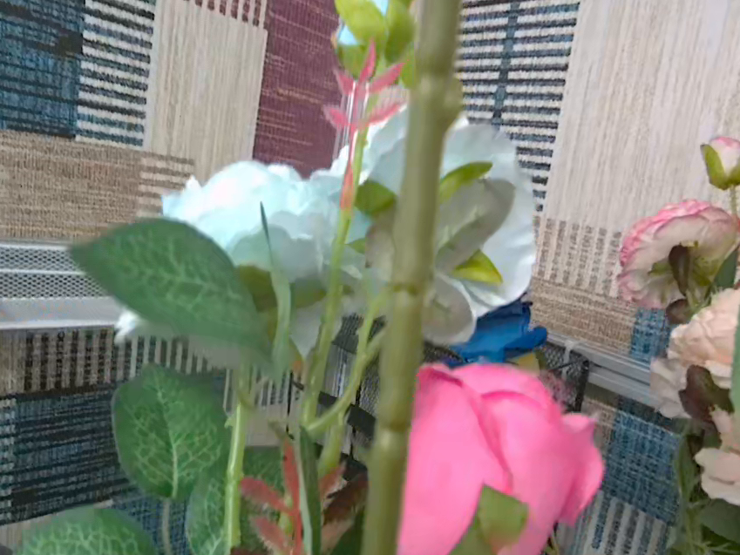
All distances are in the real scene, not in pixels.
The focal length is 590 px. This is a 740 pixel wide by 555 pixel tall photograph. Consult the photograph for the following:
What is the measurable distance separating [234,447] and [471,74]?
24.83 inches

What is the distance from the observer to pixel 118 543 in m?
0.15

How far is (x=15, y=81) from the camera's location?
1.855 feet

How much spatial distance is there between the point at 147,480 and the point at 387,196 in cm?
10.6

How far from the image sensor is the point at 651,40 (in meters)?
0.56

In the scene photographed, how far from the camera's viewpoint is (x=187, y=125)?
2.269ft

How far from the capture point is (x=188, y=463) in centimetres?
17.1

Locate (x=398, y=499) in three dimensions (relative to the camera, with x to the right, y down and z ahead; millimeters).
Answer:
(3, 25, 70)

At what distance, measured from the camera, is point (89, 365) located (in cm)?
66.8

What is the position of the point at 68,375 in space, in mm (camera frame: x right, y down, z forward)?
(-339, 104, 655)

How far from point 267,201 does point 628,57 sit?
1.748ft

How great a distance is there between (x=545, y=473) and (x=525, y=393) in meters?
0.02

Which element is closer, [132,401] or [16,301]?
[132,401]

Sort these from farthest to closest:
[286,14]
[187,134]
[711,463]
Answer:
[286,14] > [187,134] > [711,463]

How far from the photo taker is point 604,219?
0.60m

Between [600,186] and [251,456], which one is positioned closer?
[251,456]

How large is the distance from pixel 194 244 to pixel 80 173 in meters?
0.57

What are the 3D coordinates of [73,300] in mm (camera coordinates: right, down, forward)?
(-287, 22, 568)

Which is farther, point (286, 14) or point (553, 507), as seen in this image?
point (286, 14)

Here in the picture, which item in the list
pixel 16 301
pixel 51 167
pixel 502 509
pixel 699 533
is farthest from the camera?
pixel 51 167

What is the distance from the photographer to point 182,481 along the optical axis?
168 millimetres

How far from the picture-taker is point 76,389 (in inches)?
26.11

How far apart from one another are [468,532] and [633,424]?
52.4 cm
